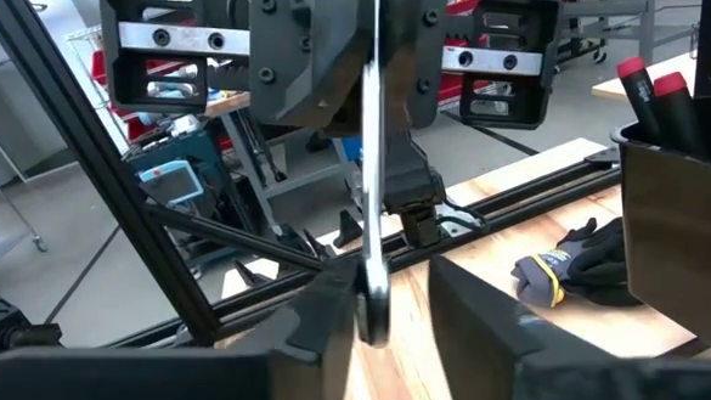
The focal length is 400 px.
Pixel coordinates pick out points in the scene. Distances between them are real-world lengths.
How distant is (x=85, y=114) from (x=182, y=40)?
1.206 feet

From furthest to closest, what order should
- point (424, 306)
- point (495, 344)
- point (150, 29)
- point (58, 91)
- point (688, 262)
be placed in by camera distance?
point (424, 306) > point (58, 91) > point (688, 262) > point (150, 29) > point (495, 344)

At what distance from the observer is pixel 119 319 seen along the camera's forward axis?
2.284 metres

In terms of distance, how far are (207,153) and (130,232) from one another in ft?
6.107

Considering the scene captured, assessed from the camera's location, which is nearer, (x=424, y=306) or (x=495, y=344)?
(x=495, y=344)

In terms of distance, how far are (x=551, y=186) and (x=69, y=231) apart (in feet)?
15.150

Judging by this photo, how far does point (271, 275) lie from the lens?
687mm

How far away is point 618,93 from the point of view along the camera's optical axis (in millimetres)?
1249

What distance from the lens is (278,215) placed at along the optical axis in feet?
8.699

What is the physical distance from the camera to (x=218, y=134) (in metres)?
2.362

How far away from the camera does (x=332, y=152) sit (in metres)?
2.802

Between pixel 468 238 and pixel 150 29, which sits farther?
pixel 468 238

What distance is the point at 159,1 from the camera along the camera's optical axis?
0.507 ft

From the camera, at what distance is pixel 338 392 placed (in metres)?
0.076

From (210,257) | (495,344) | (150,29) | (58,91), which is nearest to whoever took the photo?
(495,344)

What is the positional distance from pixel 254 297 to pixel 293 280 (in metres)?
0.066

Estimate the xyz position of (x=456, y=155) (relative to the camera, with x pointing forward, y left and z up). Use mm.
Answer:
(2919, -748, 333)

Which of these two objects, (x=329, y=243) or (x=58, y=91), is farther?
(x=329, y=243)

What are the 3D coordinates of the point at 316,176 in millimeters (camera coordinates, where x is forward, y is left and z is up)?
(2558, 254, 149)

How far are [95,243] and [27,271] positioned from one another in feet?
1.928

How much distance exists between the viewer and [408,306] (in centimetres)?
53.1

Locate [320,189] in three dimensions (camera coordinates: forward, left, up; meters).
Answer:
(2.847, 0.256, 0.078)

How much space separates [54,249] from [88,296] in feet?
4.614
